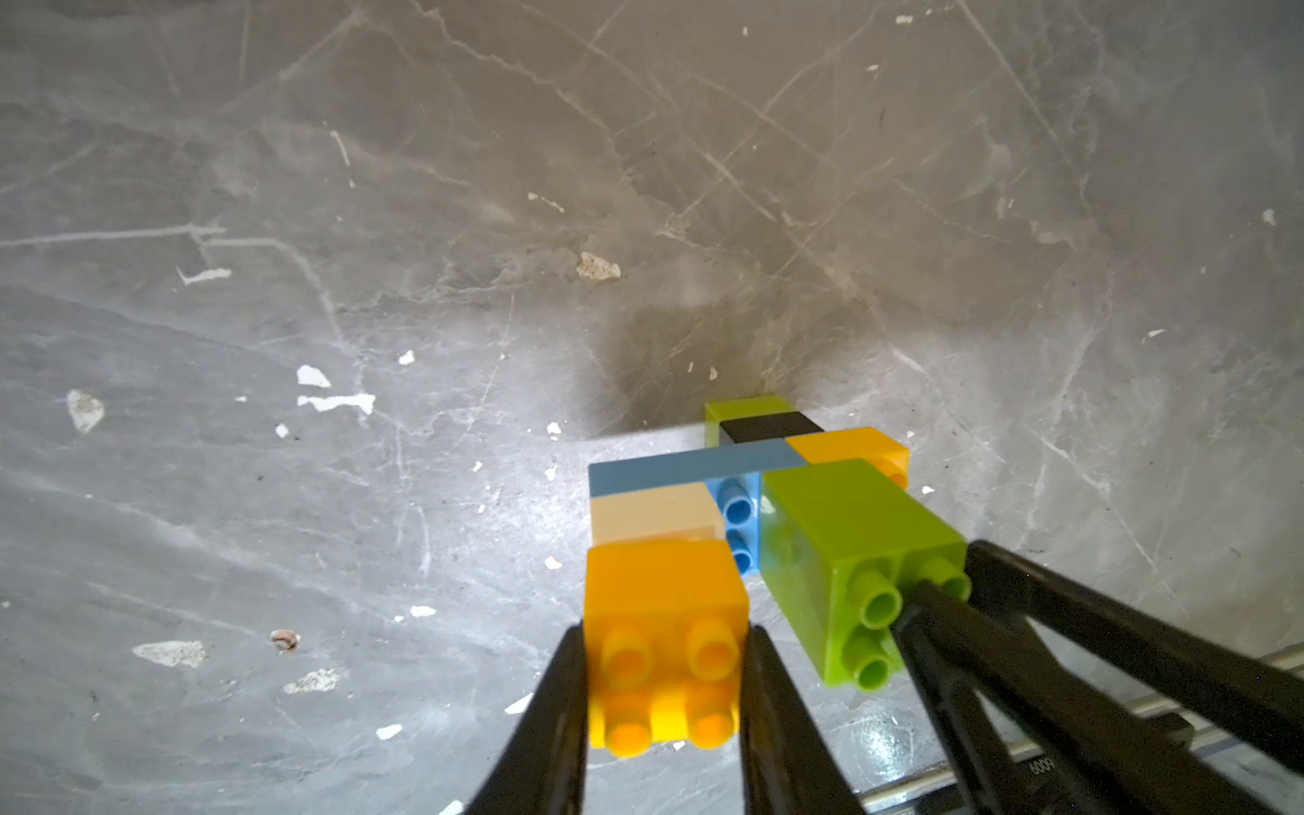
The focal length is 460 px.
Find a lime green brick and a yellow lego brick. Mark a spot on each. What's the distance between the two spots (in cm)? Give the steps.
Lime green brick: at (853, 541), depth ~ 10.1 cm
Yellow lego brick: at (663, 589), depth ~ 9.2 cm
Offset in the image plane ~ 4.3 cm
Depth offset = 10.1 - 9.2 = 0.9 cm
Straight-line distance = sqrt(offset in the image plane**2 + depth offset**2) = sqrt(4.3**2 + 0.9**2) = 4.4 cm
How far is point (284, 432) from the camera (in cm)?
15.6
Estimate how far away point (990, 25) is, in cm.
16.2
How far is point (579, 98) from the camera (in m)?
0.144
